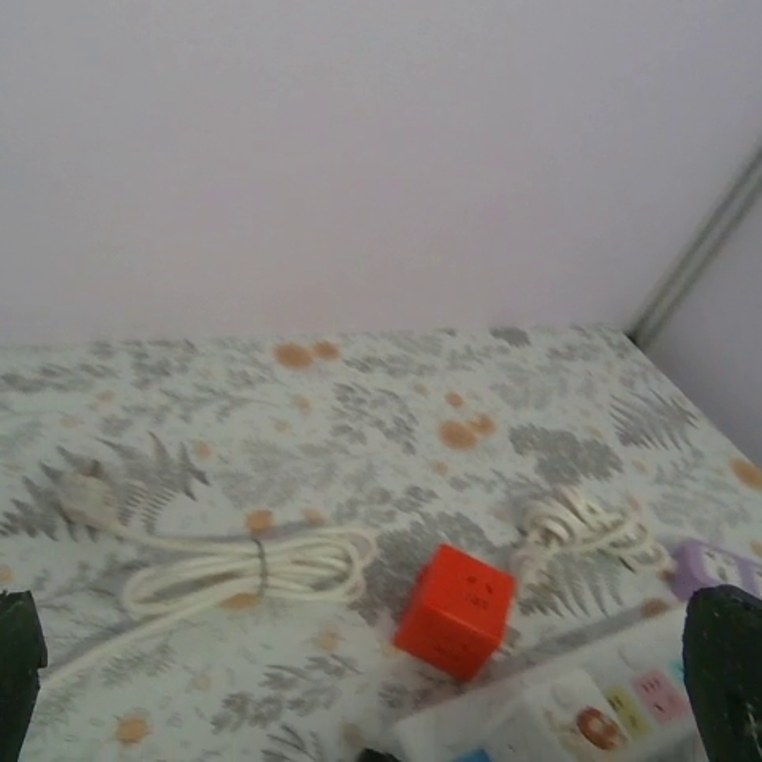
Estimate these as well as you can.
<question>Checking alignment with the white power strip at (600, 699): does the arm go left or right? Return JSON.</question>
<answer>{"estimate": "right"}</answer>
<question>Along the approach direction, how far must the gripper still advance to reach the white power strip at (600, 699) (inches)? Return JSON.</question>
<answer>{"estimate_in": 8.3}</answer>
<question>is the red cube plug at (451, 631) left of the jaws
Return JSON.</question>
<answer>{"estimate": false}</answer>
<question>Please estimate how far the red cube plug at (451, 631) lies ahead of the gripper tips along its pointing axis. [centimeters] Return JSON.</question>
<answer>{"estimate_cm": 26.8}</answer>
